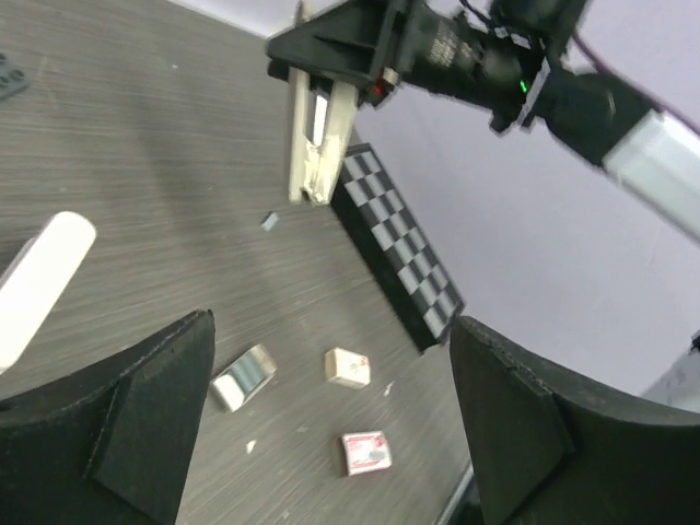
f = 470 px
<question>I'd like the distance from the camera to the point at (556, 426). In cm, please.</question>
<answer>That's 7.8 centimetres.</answer>
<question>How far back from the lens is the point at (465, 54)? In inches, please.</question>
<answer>That's 13.9 inches.</answer>
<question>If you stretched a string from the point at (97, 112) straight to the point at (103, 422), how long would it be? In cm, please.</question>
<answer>My estimate is 42.0 centimetres.</answer>
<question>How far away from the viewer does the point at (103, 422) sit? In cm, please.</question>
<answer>Roughly 7.8 centimetres.</answer>
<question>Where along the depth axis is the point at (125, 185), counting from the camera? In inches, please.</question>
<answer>Approximately 16.0 inches.</answer>
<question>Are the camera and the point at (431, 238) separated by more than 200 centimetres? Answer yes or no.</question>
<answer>No.</answer>
